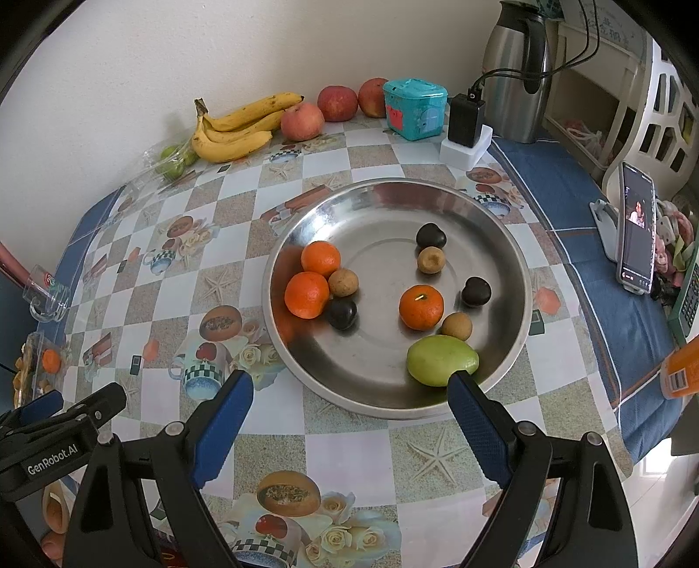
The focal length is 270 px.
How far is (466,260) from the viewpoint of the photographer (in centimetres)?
25.0

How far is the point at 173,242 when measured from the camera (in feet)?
1.092

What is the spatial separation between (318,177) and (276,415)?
0.961 feet

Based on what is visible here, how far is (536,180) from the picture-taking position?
30.6cm

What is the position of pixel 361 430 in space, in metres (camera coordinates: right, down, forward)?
(0.009, 0.113, 0.186)

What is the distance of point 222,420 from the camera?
76 mm

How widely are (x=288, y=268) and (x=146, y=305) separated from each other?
21.8 centimetres

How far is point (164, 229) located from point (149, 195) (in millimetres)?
171

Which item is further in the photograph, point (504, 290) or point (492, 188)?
point (492, 188)

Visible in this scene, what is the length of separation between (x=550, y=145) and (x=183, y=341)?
2.197ft

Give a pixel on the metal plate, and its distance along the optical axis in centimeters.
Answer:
(393, 192), 27.8 centimeters

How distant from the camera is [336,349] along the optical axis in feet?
0.732

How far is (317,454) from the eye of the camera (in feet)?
0.586

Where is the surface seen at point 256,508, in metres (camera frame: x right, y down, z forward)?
(-0.076, 0.181, 0.151)

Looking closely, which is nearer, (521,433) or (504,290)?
(521,433)

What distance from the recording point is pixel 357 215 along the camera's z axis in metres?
0.286

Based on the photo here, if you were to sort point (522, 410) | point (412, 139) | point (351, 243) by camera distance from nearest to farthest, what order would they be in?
point (522, 410) < point (351, 243) < point (412, 139)

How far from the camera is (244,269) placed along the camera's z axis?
0.929 ft
